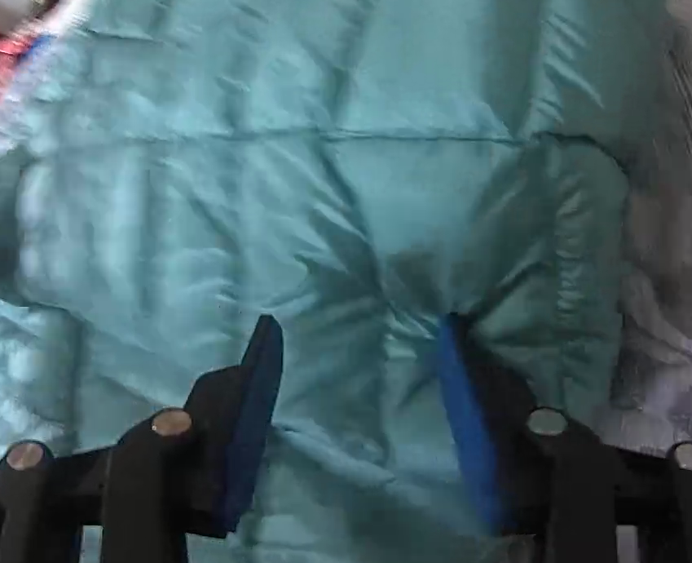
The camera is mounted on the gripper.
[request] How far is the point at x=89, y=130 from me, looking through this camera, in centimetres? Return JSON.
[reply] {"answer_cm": 25.9}
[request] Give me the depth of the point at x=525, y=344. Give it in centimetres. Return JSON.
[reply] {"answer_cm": 10.1}
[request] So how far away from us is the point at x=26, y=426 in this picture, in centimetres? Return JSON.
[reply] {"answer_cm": 24.4}
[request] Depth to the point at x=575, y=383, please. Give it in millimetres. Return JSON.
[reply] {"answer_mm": 98}
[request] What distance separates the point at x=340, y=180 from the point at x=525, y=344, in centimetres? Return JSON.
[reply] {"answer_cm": 6.6}
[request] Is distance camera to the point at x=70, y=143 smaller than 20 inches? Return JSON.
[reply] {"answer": true}
